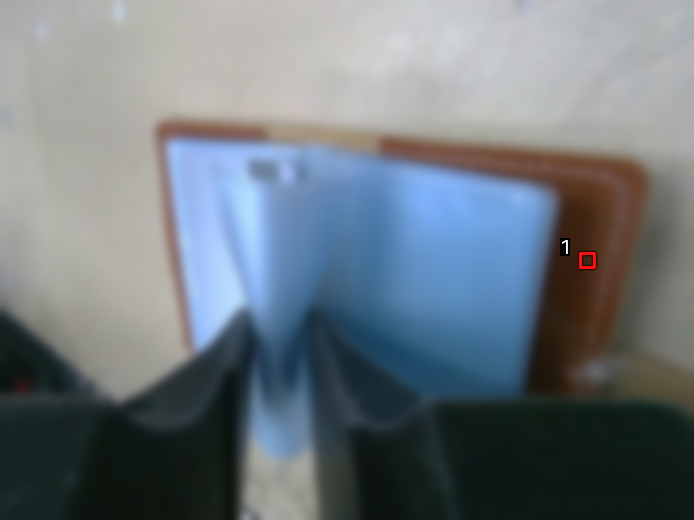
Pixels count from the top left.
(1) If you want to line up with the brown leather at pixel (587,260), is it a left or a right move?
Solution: Right!
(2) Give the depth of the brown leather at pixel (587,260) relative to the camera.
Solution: Around 9.9 centimetres.
